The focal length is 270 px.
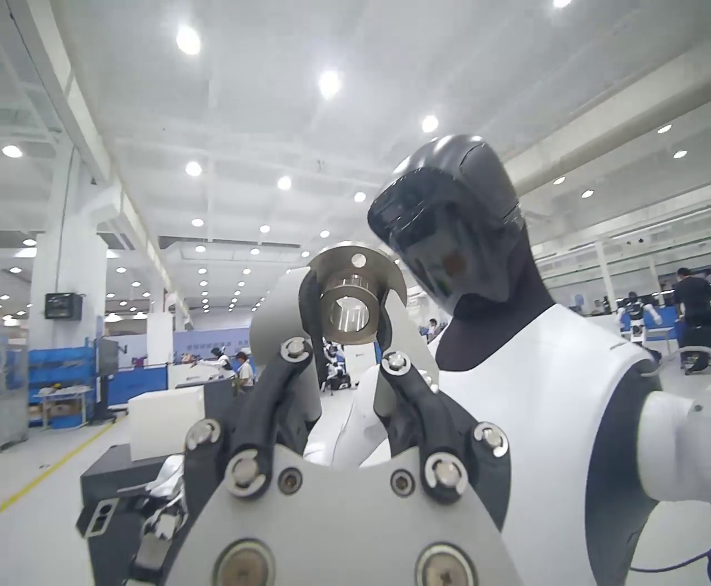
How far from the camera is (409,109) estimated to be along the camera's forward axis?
13.410 feet

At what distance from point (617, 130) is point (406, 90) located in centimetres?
317.9

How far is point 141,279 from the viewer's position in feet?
23.420

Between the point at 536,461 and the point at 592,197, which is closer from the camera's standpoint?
the point at 536,461

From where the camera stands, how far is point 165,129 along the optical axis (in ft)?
13.455

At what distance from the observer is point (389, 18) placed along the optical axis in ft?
9.692

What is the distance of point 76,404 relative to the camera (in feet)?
15.647

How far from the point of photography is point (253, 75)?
3.483 metres

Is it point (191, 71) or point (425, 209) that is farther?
point (191, 71)

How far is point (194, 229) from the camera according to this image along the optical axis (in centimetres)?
671.4

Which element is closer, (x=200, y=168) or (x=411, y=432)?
(x=411, y=432)

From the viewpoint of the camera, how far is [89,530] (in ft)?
1.090

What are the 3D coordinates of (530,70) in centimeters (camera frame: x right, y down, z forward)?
(258.2, -317.4, 343.6)

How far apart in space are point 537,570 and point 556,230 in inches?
309.17

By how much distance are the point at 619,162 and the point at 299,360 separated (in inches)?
271.50

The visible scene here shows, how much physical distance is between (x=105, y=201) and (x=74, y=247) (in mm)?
1213

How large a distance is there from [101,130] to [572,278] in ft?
32.298

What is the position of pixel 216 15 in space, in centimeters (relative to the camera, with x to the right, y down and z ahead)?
(-151.1, -326.9, 280.7)

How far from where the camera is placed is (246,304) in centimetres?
796.9

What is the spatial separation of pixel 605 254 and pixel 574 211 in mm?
1168

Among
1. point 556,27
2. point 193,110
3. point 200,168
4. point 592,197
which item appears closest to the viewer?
point 556,27

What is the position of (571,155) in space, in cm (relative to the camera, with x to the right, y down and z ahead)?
(369.2, -231.9, 408.6)

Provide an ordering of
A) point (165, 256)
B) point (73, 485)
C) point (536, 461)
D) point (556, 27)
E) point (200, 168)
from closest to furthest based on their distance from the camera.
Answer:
point (536, 461)
point (73, 485)
point (556, 27)
point (200, 168)
point (165, 256)
